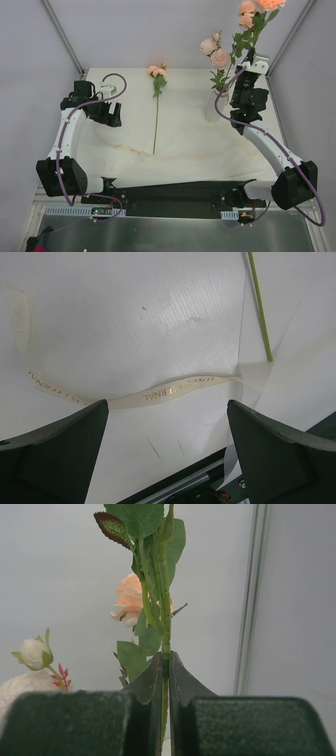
What forward distance along the gripper's axis separates the fingertips from the cream ribbon near x=173, y=389? Roughly 10.6 cm.
Which way is the cream ribbon near x=173, y=389 from the fingertips, left or right, and how far? Right by 0.8 cm.
